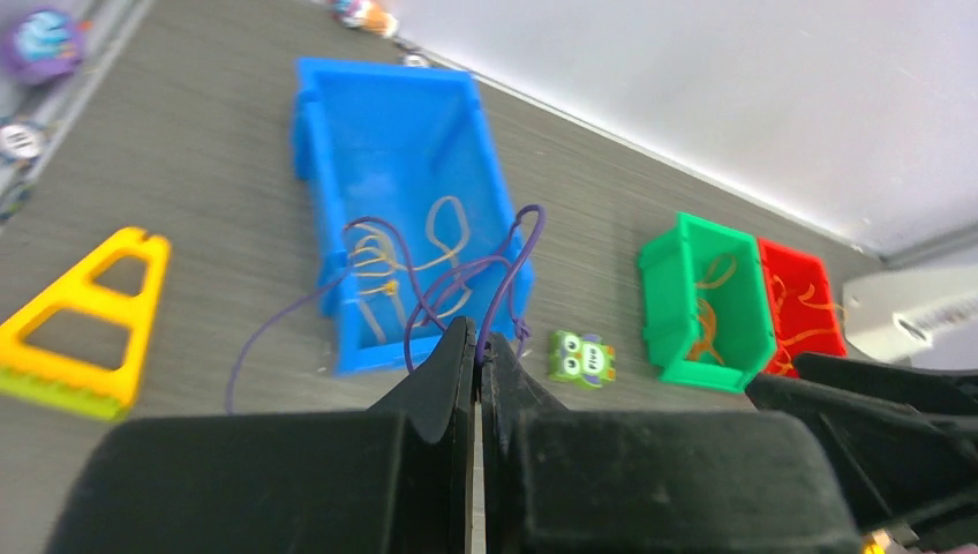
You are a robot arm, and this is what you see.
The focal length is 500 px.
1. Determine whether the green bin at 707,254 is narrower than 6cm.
no
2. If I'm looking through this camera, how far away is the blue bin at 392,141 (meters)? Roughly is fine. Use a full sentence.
In camera coordinates, the blue bin at 392,141 has a depth of 0.50m.
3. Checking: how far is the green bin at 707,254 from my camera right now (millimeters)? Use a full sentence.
The green bin at 707,254 sits 612mm from the camera.
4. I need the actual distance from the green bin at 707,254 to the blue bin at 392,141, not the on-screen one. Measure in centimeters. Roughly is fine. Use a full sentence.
A string stretched from the green bin at 707,254 to the blue bin at 392,141 would measure 40cm.
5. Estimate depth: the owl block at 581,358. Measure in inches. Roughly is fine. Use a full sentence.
Seen from the camera, the owl block at 581,358 lies at a depth of 20in.
